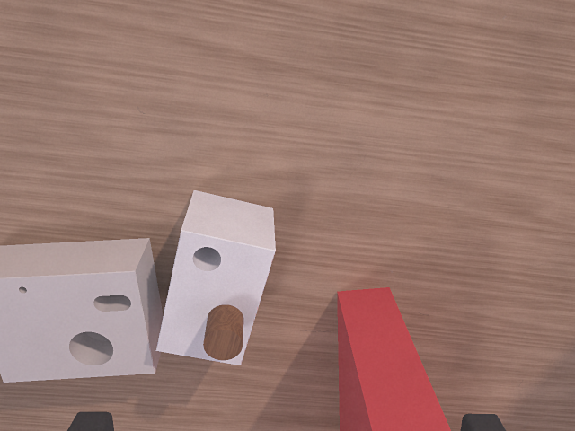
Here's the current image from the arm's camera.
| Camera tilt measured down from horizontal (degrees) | 64 |
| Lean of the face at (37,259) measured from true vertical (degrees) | 0 |
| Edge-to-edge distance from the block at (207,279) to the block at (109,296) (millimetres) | 8 |
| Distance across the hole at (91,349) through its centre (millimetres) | 27 |
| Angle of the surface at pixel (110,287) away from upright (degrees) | 90 |
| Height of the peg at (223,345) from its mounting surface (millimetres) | 22 |
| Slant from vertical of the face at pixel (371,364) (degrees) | 0 |
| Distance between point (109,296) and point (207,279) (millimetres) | 79 |
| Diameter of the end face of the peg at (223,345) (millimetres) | 21 |
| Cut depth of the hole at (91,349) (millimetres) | 24 |
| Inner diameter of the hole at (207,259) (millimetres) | 15 |
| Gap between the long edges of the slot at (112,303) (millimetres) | 11 |
